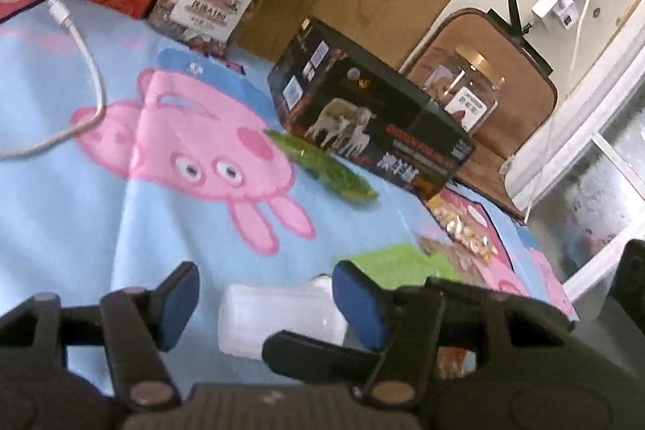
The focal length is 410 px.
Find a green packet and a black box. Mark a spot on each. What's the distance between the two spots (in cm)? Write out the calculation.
Green packet: at (325, 171), depth ≈ 32.1 cm
Black box: at (366, 128), depth ≈ 35.2 cm
Offset across the image ≈ 5.7 cm
Depth offset = 35.2 - 32.1 = 3.1 cm
Straight-line distance = √(offset across the image² + depth offset²) = √(5.7² + 3.1²) = 6.5 cm
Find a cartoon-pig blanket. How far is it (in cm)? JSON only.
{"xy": [54, 193], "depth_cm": 15.9}
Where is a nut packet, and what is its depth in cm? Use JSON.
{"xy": [462, 232], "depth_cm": 40.5}
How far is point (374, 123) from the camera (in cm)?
34.9
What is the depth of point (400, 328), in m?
0.080
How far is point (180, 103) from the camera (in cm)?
27.7
